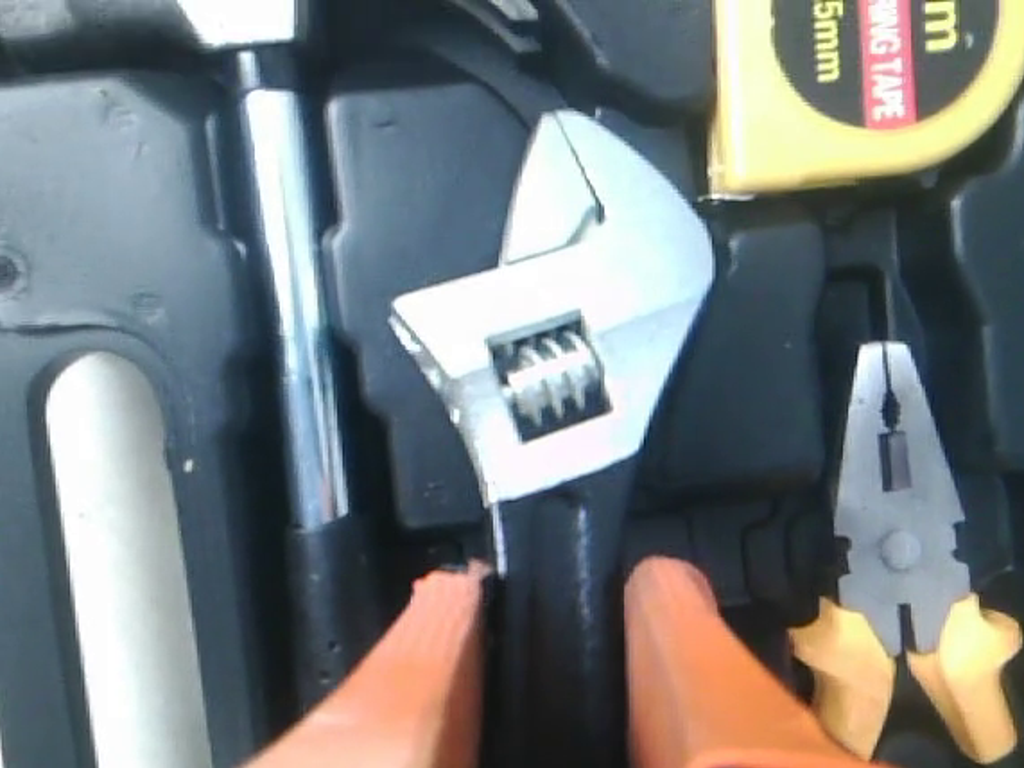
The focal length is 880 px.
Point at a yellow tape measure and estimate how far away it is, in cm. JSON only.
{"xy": [840, 90], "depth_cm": 15.6}
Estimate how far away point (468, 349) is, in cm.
13.2
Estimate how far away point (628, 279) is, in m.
0.140
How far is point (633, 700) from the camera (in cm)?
11.1
